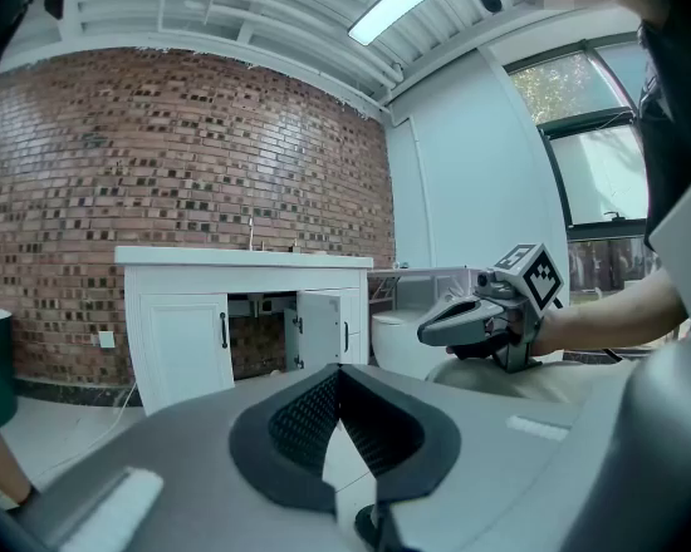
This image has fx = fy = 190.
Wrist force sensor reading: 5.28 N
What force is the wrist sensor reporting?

The wrist force sensor is reporting 5.28 N.

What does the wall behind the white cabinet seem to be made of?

It seems to be made of brick.

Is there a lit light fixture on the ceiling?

Yes, there is a lit light fixture on the ceiling.

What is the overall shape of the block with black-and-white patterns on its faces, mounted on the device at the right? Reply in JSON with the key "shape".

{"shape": "cube"}

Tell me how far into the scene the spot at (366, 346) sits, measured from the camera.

94.8 centimeters

